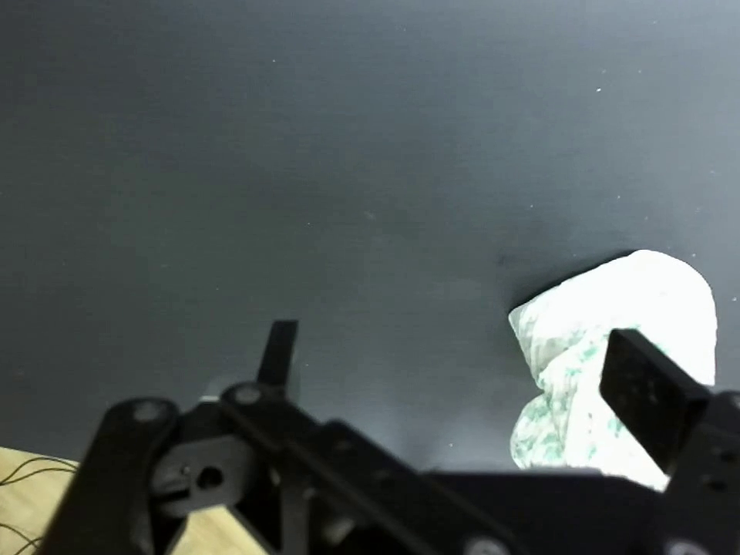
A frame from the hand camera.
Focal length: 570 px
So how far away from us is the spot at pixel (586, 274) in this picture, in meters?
0.474 meters
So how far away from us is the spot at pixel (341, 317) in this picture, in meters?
0.526 meters
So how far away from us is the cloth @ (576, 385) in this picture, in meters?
0.405 meters
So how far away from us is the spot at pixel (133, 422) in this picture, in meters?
0.101 meters
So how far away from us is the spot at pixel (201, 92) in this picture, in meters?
0.444 meters
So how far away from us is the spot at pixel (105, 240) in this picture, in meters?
0.509 meters
